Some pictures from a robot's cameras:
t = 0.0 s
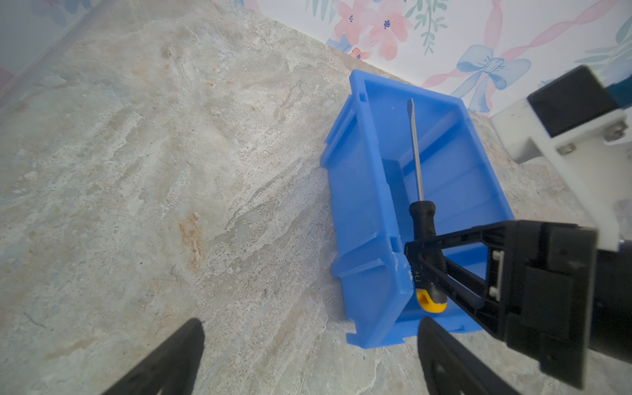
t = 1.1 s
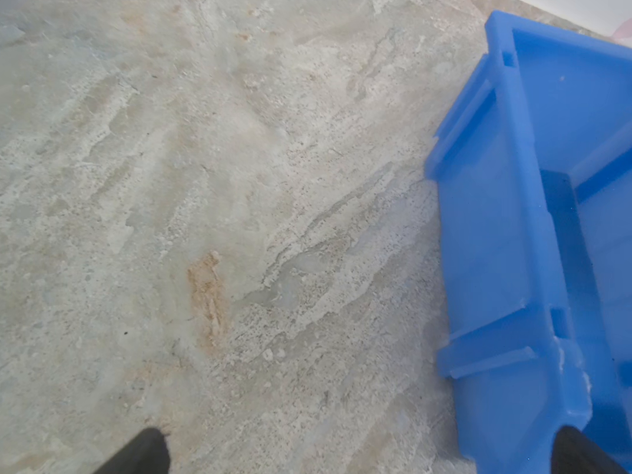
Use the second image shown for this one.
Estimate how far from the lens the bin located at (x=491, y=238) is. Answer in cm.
21.6
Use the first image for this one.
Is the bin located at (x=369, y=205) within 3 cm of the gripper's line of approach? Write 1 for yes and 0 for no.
0
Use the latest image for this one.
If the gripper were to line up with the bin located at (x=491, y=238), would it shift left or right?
right
